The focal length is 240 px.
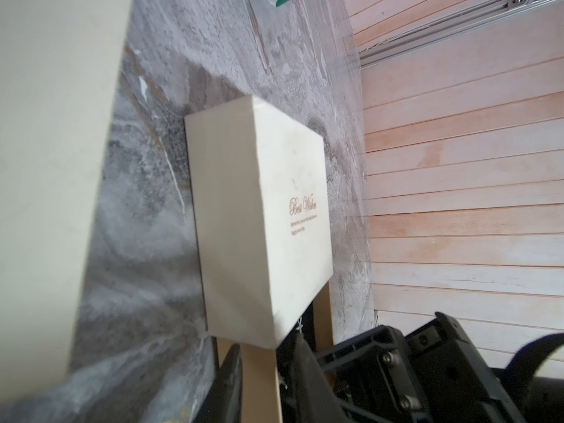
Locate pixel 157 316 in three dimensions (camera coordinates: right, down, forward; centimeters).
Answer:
(-4.6, 3.6, 8.4)

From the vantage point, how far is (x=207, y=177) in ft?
0.32

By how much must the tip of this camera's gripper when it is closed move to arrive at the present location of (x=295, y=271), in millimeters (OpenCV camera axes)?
(11, -26, 15)

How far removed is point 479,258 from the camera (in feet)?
2.13

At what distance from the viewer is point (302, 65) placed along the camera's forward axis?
243mm

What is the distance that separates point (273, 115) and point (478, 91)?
2.545 ft

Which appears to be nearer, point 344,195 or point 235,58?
point 235,58

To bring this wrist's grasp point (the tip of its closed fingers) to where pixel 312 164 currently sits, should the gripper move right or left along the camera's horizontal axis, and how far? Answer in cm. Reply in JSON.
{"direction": "right", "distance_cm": 2.3}

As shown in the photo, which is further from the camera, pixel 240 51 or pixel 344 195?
pixel 344 195

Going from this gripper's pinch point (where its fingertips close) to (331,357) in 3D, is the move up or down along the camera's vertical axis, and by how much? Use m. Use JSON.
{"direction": "down", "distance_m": 0.026}

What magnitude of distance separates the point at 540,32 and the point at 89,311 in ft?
3.04

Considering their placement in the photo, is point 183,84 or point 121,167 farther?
point 183,84

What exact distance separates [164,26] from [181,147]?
0.05 m

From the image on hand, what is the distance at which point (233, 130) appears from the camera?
3.57 inches

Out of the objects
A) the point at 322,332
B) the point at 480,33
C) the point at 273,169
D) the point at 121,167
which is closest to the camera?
the point at 121,167

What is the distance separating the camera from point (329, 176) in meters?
0.31

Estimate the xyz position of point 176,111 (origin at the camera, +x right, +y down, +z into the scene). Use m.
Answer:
(-0.044, -0.039, 0.098)

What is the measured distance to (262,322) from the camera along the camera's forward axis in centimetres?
9.1

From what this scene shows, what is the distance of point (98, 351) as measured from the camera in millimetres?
66

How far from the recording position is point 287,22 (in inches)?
8.40

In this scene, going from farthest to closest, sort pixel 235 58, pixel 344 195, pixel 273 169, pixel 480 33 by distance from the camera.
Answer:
pixel 480 33 → pixel 344 195 → pixel 235 58 → pixel 273 169

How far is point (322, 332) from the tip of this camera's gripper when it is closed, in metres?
0.09

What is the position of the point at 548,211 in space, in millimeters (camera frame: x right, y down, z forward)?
(623, 0, 592)

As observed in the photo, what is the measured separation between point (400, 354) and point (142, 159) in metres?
0.17

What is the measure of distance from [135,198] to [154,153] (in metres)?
0.02

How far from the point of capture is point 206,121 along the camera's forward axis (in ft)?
0.31

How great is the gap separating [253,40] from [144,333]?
0.17 meters
